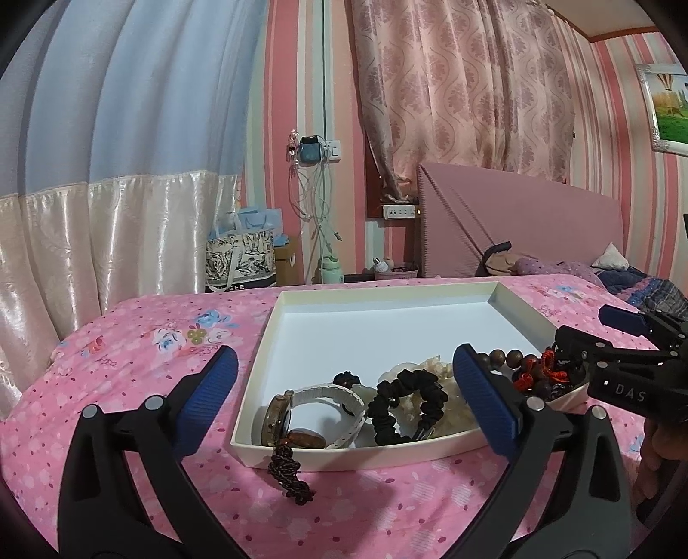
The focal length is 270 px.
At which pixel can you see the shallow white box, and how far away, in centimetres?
x=525, y=320, 29.0 cm

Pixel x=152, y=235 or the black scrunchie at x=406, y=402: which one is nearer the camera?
the black scrunchie at x=406, y=402

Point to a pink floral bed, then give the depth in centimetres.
x=142, y=344, 25.2 cm

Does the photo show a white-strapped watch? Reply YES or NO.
YES

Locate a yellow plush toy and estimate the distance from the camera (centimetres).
not in this picture

